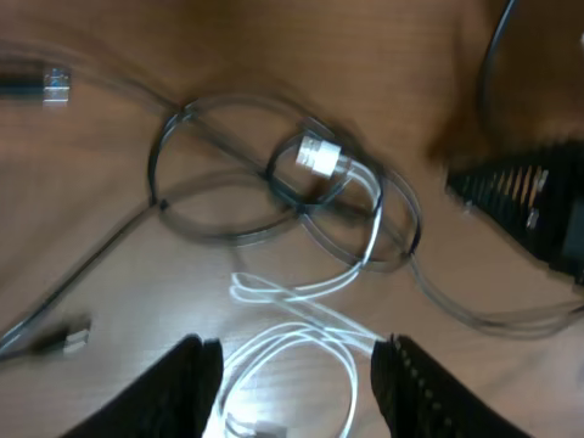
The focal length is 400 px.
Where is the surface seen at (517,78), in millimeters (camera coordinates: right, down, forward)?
(176, -109, 302)

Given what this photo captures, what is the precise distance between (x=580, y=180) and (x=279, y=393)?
225mm

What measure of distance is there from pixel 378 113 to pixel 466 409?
0.240 m

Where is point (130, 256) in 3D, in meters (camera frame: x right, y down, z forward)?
(-0.099, 0.023, 0.244)

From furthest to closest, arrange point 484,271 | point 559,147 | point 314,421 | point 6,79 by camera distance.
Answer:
point 484,271
point 314,421
point 6,79
point 559,147

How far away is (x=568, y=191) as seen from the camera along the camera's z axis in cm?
19.1

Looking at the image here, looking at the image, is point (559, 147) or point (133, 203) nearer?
point (559, 147)

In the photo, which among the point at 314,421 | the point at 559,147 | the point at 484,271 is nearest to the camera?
the point at 559,147

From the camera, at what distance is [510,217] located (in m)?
0.222

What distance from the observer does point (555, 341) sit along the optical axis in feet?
1.109

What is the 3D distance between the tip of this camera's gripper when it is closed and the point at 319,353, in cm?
19.8

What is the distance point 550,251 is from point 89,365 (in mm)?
273

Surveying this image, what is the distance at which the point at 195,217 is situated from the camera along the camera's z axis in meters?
0.252

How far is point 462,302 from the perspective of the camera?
0.310 meters

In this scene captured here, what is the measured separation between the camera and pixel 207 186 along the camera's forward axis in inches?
9.91

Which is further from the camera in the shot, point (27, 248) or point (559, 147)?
point (27, 248)

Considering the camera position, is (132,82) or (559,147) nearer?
(559,147)

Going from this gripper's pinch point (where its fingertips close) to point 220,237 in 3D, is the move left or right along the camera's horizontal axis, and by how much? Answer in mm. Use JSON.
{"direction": "left", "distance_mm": 47}

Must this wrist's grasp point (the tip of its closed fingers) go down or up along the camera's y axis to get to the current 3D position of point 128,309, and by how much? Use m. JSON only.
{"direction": "down", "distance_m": 0.023}

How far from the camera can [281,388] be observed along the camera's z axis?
278 mm

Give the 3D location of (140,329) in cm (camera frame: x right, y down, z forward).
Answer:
(-9.6, 7.0, 25.0)

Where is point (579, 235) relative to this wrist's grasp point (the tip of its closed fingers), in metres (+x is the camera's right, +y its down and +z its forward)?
(0.134, -0.026, 0.086)

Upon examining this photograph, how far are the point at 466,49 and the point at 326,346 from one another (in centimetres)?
24.1

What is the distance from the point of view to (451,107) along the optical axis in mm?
290

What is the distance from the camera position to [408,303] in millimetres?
297

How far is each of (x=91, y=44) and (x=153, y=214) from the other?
10.4 cm

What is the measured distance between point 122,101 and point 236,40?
0.079 metres
